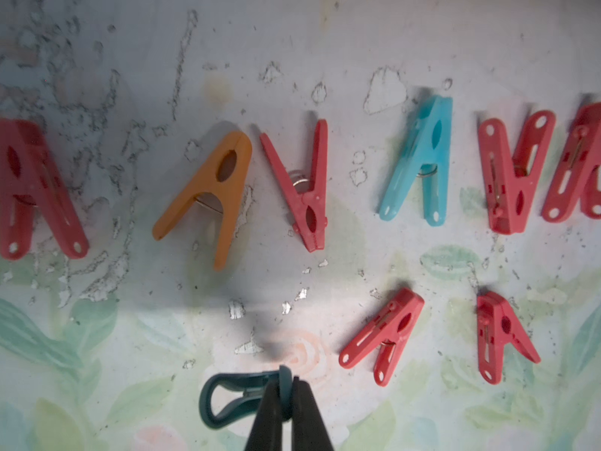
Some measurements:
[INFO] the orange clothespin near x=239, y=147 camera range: 10.8 centimetres.
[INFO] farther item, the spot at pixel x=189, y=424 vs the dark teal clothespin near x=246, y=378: The spot at pixel x=189, y=424.
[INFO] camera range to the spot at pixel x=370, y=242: 13.9 centimetres.
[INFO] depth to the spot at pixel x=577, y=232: 16.0 centimetres.
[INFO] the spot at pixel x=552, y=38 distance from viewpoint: 13.5 centimetres.
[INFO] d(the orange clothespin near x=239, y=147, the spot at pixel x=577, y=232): 20.1 centimetres.
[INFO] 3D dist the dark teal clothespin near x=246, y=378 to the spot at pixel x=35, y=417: 13.2 centimetres.
